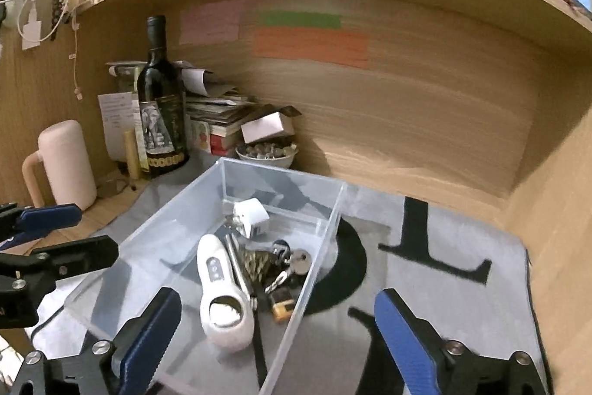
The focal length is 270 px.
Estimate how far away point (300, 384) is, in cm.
18.3
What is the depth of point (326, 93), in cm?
42.1
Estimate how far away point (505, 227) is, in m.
0.351
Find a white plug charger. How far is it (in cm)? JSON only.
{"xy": [251, 216], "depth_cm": 30.5}
